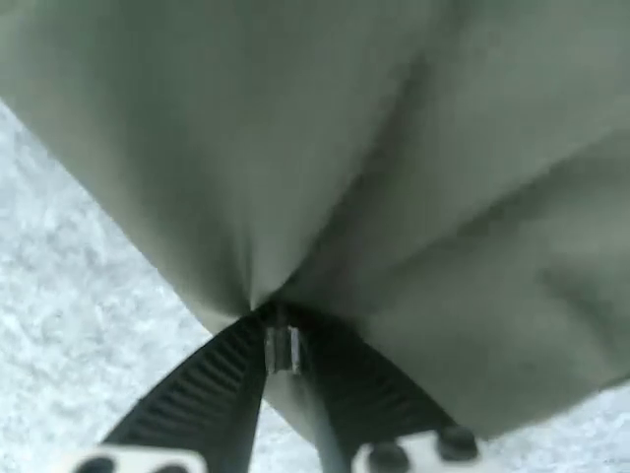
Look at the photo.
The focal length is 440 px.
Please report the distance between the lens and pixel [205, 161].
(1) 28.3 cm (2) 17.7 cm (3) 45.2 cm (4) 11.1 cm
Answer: 4
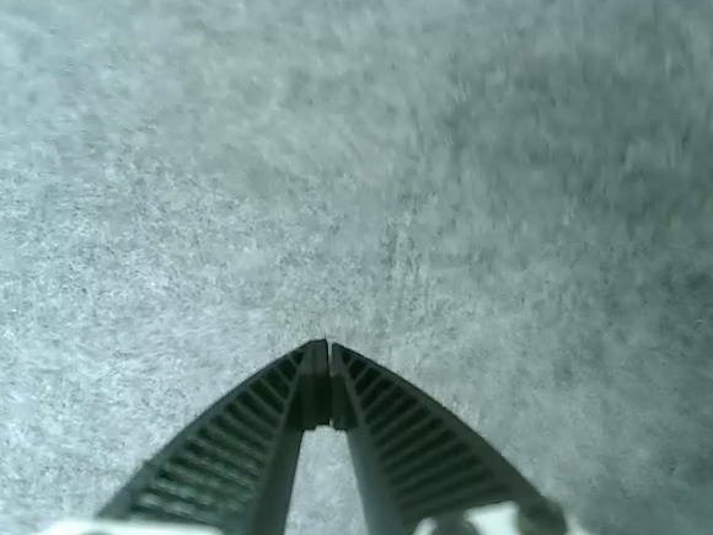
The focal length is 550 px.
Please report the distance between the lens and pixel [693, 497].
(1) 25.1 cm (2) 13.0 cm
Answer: 1
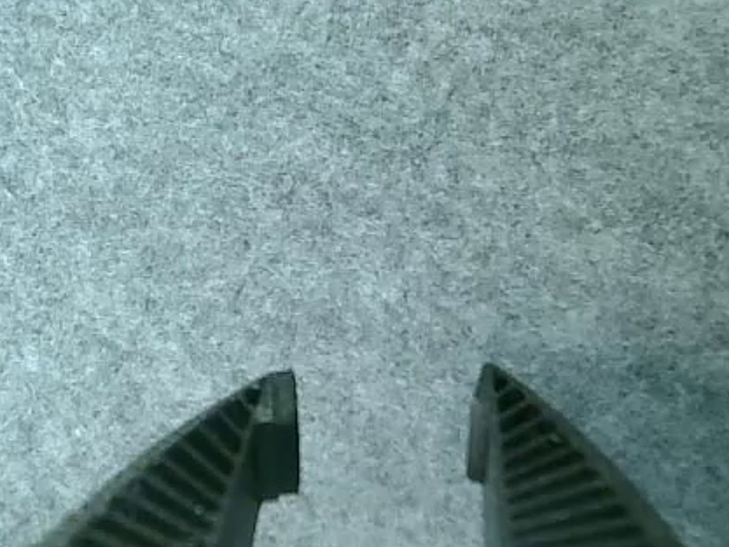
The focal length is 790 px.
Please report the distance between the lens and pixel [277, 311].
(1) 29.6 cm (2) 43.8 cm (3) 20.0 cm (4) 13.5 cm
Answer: 3
